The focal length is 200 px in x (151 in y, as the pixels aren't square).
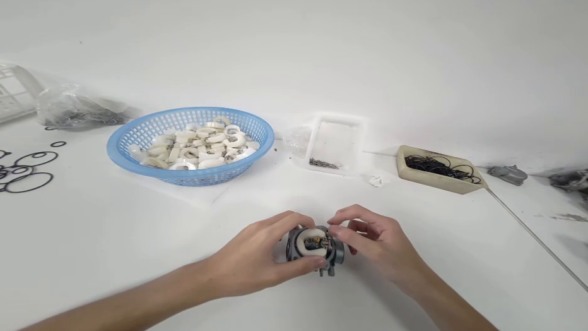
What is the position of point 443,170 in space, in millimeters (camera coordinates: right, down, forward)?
(365, 15, 493)

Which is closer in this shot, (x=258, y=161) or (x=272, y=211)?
(x=272, y=211)

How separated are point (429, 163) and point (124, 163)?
0.624 meters

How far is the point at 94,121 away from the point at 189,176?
40.3 centimetres

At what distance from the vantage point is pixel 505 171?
0.527 m

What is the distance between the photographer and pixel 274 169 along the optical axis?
17.87 inches

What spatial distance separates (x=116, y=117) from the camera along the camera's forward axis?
50.5cm

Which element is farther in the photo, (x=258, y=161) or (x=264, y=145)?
(x=258, y=161)

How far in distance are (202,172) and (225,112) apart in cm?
24.4

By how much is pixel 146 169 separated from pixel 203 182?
93 millimetres

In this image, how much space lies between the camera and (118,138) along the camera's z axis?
33.7cm

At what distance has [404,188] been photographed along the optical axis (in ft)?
1.492

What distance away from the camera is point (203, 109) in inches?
18.35

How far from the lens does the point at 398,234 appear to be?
0.260 meters

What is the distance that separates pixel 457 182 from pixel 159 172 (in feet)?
1.915

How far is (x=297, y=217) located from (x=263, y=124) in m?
0.281

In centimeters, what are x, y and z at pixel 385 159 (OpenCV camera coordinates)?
(25.1, -2.3, 54.6)

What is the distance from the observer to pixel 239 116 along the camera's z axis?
1.550 ft

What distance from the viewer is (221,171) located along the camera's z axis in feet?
1.088

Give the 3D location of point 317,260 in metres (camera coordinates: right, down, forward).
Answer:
(0.027, 0.141, 0.256)
